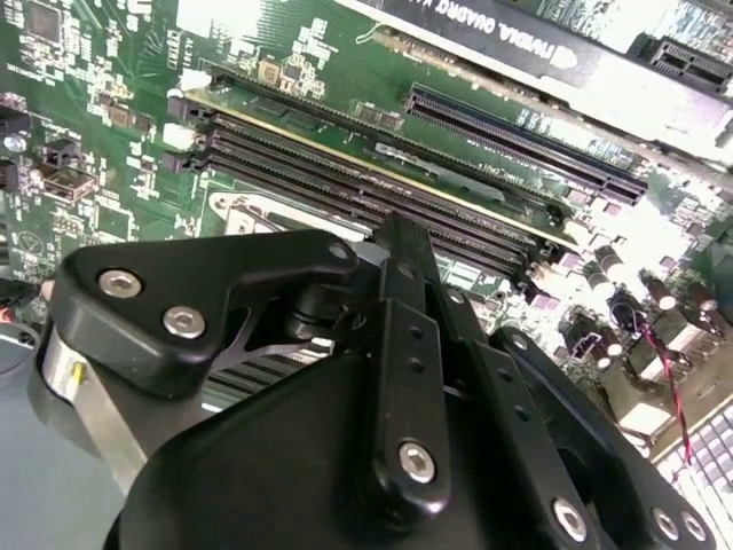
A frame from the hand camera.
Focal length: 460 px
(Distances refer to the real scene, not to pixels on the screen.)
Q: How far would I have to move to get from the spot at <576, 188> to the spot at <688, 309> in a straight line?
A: The distance of the spot at <576, 188> from the spot at <688, 309> is about 7.2 centimeters.
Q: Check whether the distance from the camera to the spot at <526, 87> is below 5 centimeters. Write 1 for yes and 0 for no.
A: 0
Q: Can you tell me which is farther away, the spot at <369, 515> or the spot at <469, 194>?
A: Out of the spot at <369, 515> and the spot at <469, 194>, the one further from the camera is the spot at <469, 194>.
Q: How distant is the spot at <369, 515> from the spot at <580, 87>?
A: The estimated distance from the spot at <369, 515> to the spot at <580, 87> is 8.6 centimeters.
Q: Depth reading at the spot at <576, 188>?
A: The distance between the lens and the spot at <576, 188> is 17.0 centimeters.
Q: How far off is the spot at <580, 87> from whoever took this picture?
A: From where the picture was taken, the spot at <580, 87> is about 8.9 centimeters away.
